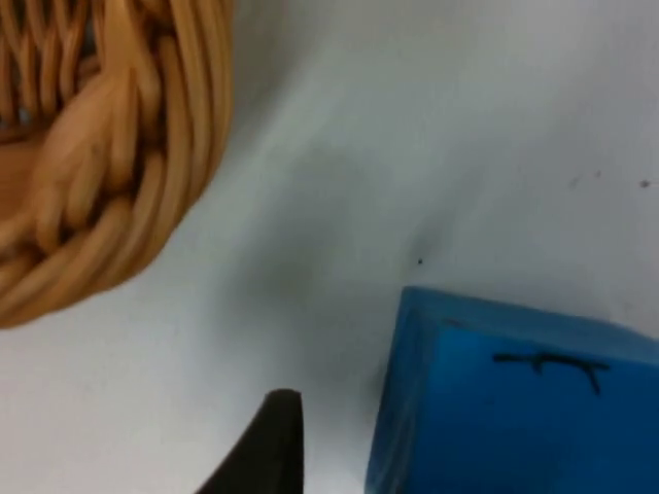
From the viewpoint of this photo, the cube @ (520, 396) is 3.8 in away.
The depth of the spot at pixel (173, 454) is 5.7 in.
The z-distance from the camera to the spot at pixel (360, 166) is 5.6 in.
